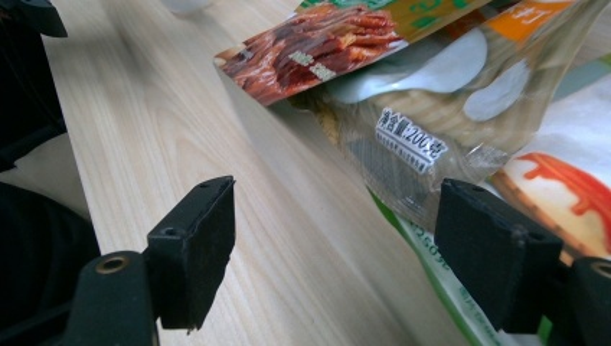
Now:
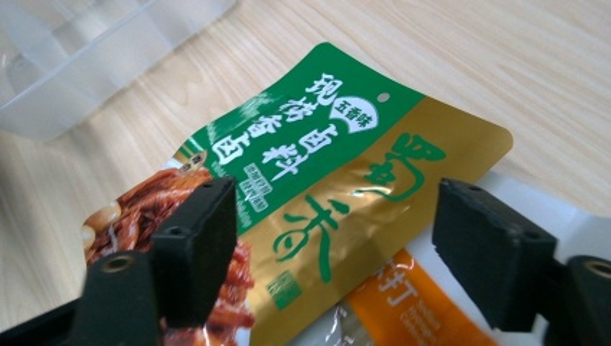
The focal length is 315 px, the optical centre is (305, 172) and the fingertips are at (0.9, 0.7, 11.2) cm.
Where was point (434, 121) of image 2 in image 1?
out of view
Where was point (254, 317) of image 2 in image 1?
[402, 37]
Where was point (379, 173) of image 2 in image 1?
out of view
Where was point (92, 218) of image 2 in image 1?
[222, 54]
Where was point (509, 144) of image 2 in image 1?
out of view
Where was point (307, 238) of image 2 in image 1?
[439, 2]
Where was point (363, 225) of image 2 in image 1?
out of view
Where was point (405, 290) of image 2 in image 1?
[537, 15]
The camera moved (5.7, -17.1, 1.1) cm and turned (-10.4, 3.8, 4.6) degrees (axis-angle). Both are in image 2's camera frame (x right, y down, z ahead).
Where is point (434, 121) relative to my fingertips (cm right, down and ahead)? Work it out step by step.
In image 1: out of view, so can't triangulate
Estimated depth ≈ 16.8 cm
Right of the camera = (x - centre x) * depth / focal length = (434 - 305) * 16.8 / 315 = 6.9 cm
Down from the camera = (y - centre y) * depth / focal length = (121 - 172) * 16.8 / 315 = -2.7 cm
Offset = (right, down, depth) - fingertips = (6.9, -2.7, 16.8) - (0.9, 0.7, 11.2) = (6.0, -3.4, 5.6) cm
Between the fingers? no
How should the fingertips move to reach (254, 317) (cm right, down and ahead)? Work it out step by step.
In image 1: (402, 37)
Lens distortion: small
Without the rotation = (402, 37) rotated by (10.4, -3.8, -4.6) degrees = (374, -41)
Shift in y = -41 - 317 = -358 px
Pixels from centre = -41 - 172 = -213 px
Depth = (focal length * move down - pixels from centre * move ahead) / shift = (315 * (-17.1) - (-213) * 1.1) / (-358) = (-5386.5 - (-234.3)) / (-358) = -5152.2 / (-358) = 14.4 cm
Right of the camera = (x - centre x) * depth / focal length = (254 - 305) * 14.4 / 315 = -2.3 cm
Down from the camera = (y - centre y) * depth / focal length = (317 - 172) * 14.4 / 315 = 6.6 cm
Offset = (right, down, depth) - fingertips = (-2.3, 6.6, 14.4) - (0.9, 0.7, 11.2) = (-3.2, 5.9, 3.2) cm
Between the fingers? no
